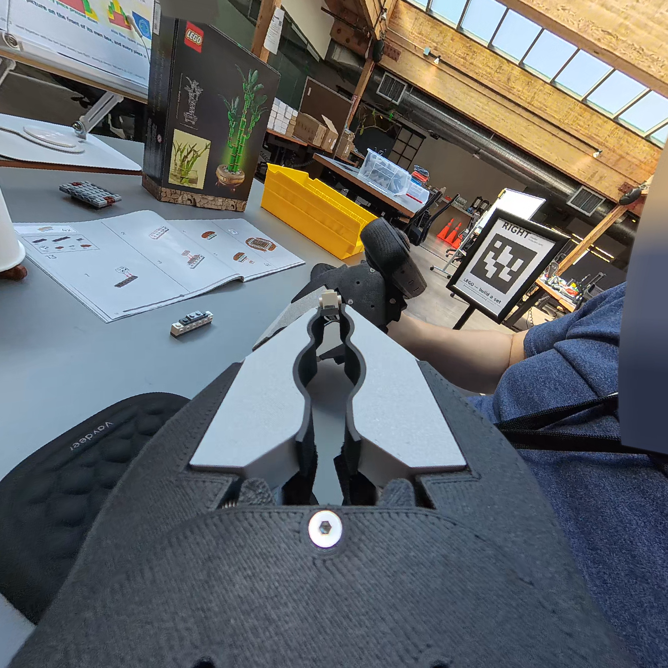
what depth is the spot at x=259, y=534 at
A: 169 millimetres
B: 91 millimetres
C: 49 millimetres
C
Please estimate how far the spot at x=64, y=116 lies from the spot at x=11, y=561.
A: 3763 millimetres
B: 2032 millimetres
A
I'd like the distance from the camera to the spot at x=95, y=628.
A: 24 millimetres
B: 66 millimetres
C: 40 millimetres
C
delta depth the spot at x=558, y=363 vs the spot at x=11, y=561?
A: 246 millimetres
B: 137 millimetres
B
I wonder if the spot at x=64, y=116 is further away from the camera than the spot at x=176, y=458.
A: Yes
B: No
A
